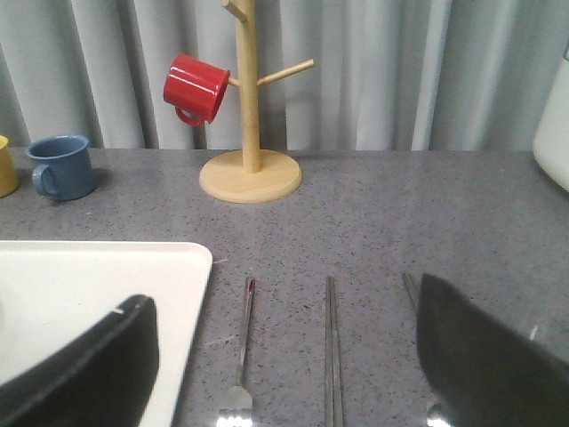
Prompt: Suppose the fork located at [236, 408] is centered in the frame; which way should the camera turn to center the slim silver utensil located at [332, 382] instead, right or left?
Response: Right

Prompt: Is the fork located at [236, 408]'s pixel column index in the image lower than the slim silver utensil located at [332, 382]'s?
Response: Yes

